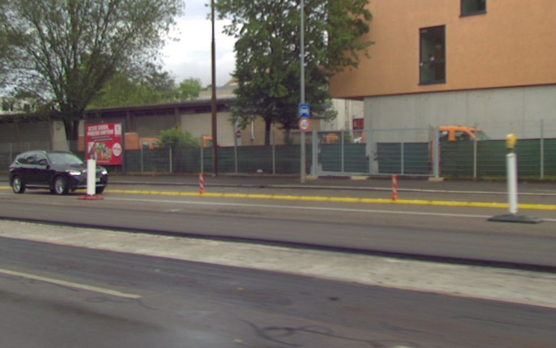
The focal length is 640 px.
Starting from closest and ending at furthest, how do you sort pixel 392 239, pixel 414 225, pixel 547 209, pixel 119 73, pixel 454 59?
pixel 392 239, pixel 414 225, pixel 547 209, pixel 454 59, pixel 119 73

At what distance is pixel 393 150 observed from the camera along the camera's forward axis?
94.3 ft

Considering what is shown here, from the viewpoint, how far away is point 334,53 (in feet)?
102

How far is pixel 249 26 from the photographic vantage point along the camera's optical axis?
96.4 ft

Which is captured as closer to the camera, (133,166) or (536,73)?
(536,73)

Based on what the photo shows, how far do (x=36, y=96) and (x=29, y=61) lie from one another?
5.20 m

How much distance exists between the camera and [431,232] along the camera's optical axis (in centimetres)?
1087

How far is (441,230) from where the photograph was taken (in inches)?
435

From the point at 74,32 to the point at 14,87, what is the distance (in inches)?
229

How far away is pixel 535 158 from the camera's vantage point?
83.3ft

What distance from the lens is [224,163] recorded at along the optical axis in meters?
34.6

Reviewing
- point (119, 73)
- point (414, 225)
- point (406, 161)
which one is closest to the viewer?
point (414, 225)

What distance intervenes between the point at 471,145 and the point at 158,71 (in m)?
23.8

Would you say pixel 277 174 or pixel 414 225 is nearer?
pixel 414 225

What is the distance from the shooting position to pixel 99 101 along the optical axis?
4298cm

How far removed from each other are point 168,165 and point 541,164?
796 inches

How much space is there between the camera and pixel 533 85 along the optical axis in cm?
3018

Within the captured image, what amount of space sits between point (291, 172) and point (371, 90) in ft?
22.7

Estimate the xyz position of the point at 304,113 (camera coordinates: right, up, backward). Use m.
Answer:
(1.14, 2.63, -29.02)

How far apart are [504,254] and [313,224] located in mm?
4272

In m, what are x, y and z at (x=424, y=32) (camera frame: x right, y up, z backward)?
(7.40, 7.01, -33.45)

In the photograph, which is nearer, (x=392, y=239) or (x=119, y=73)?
(x=392, y=239)

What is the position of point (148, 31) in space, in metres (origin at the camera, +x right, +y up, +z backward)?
(-9.93, 10.52, -48.23)
